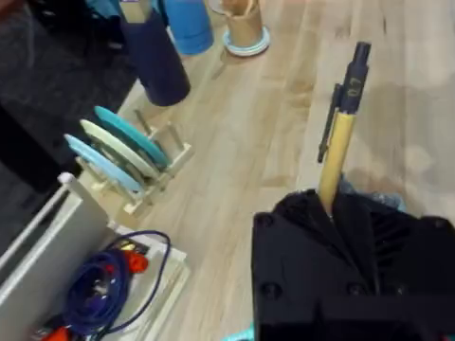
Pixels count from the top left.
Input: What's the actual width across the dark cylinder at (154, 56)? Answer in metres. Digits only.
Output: 0.067
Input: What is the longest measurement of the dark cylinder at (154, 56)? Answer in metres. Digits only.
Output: 0.131
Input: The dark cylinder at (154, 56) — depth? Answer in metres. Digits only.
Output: 0.506
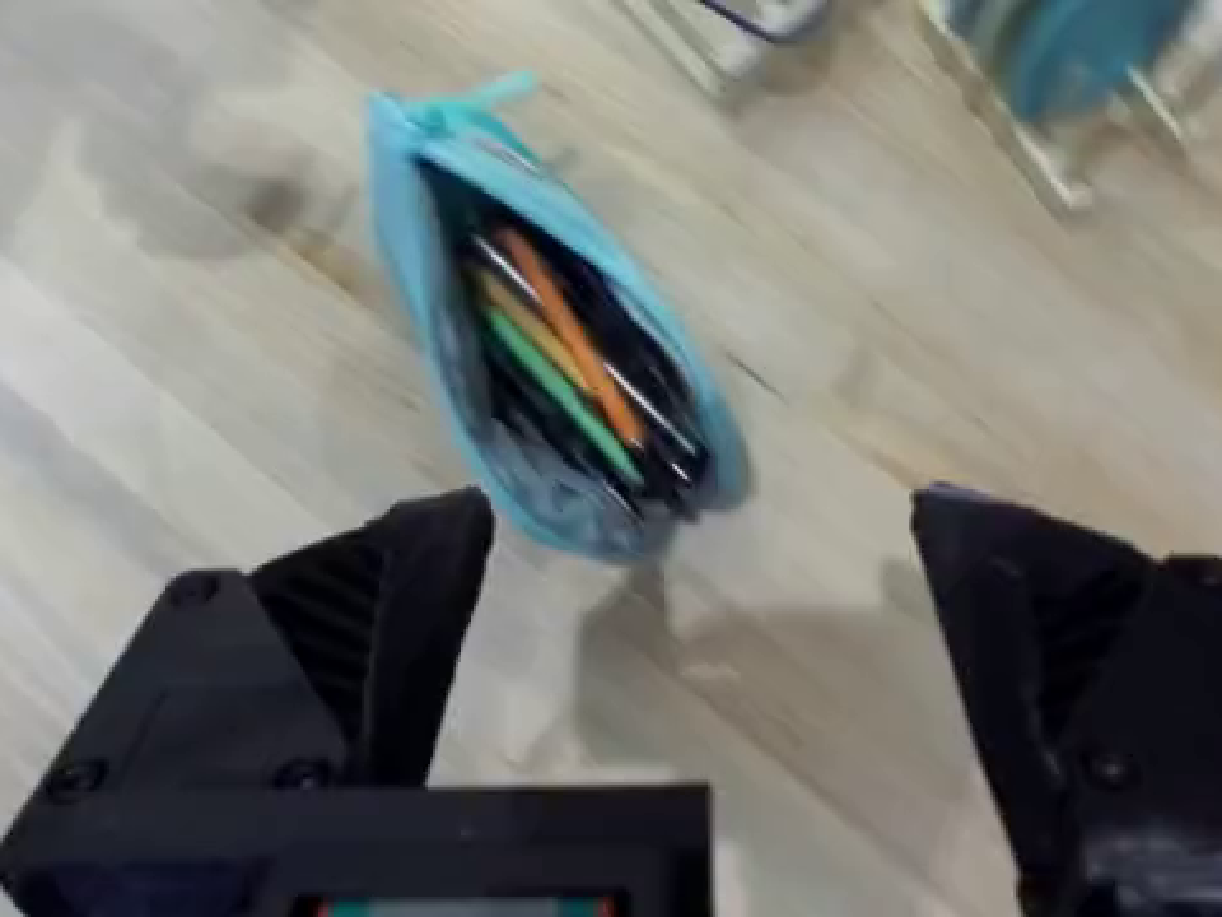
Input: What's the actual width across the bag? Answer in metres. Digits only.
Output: 0.092
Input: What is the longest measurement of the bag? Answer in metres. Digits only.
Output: 0.222
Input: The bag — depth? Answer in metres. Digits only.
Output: 0.364
